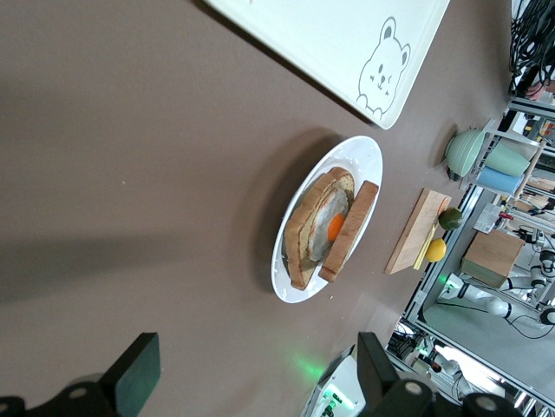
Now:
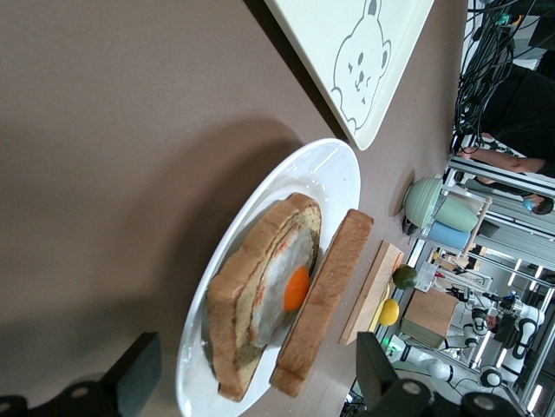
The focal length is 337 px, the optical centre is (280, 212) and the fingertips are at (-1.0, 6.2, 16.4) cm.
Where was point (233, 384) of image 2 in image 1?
[299, 279]
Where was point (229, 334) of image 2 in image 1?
[296, 250]
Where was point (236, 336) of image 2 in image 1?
[300, 252]
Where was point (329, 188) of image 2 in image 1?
[360, 161]
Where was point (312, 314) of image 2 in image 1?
[341, 240]
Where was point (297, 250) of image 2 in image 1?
[335, 204]
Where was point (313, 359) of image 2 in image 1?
[341, 264]
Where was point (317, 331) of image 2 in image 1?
[344, 249]
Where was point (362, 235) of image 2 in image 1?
[371, 196]
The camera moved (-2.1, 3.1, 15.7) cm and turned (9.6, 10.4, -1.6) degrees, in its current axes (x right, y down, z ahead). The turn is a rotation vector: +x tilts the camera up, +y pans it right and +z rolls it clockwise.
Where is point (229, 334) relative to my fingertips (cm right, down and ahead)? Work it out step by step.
In image 1: (296, 250)
Lens distortion: small
Corrected for the turn = (296, 250) rotated by (-9.6, -10.4, 1.6) degrees = (232, 309)
Parallax in y = 309 - 334 = -25 px
Pixels from centre = 309 - 212 = 97 px
Depth = (focal length * move down - pixels from centre * move ahead) / parallax = (337 * 3.1 - 97 * 15.7) / (-25) = (1044.7 - 1522.9) / (-25) = -478.2 / (-25) = 19.1 cm
Right of the camera = (x - centre x) * depth / focal length = (229 - 280) * 19.1 / 337 = -2.9 cm
Down from the camera = (y - centre y) * depth / focal length = (334 - 212) * 19.1 / 337 = 6.9 cm
From the fingertips = (right, down, depth) - fingertips = (-2.9, 6.9, 19.1) - (-1.0, 6.2, 16.4) = (-1.9, 0.7, 2.7) cm
Between the fingers? no
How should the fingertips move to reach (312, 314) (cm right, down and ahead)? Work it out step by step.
In image 1: (341, 240)
Lens distortion: small
Corrected for the turn = (341, 240) rotated by (-9.6, -10.4, 1.6) degrees = (278, 298)
Parallax in x = 278 - 312 = -34 px
Pixels from centre = 278 - 280 = -2 px
Depth = (focal length * move right - pixels from centre * move ahead) / parallax = (337 * (-2.1) - (-2) * 15.7) / (-34) = (-707.7 - (-31.4)) / (-34) = -676.3 / (-34) = 19.9 cm
Right of the camera = (x - centre x) * depth / focal length = (312 - 280) * 19.9 / 337 = 1.9 cm
Down from the camera = (y - centre y) * depth / focal length = (314 - 212) * 19.9 / 337 = 6.0 cm
From the fingertips = (right, down, depth) - fingertips = (1.9, 6.0, 19.9) - (-1.0, 6.2, 16.4) = (2.9, -0.2, 3.5) cm
Between the fingers? no
